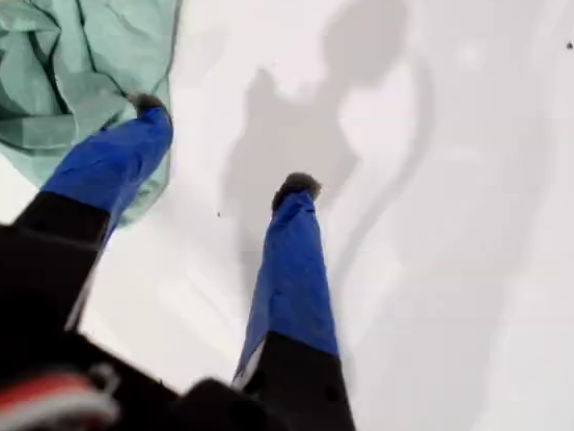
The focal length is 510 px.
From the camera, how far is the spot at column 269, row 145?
33.5 centimeters

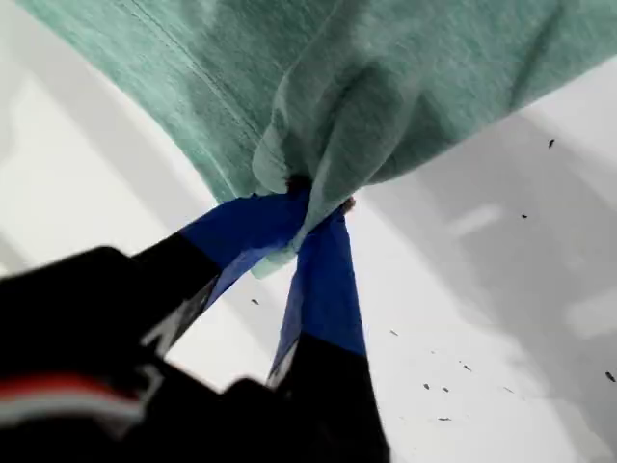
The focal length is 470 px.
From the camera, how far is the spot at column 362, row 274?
20.9 centimeters

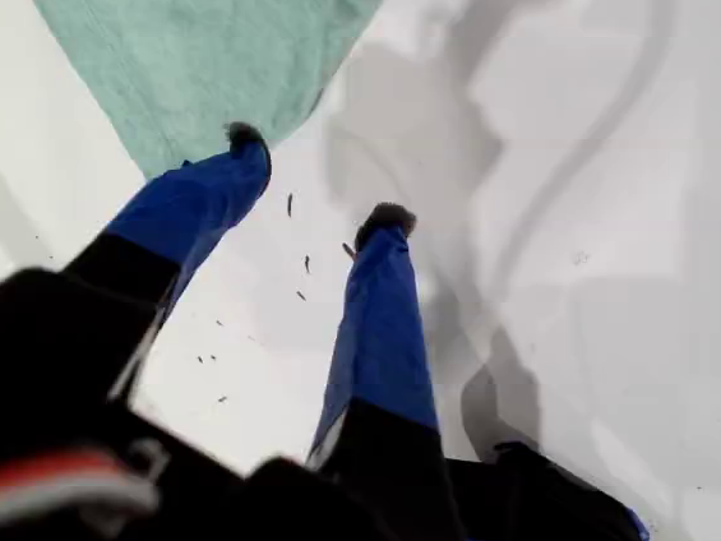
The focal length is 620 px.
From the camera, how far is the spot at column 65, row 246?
36.0 centimeters

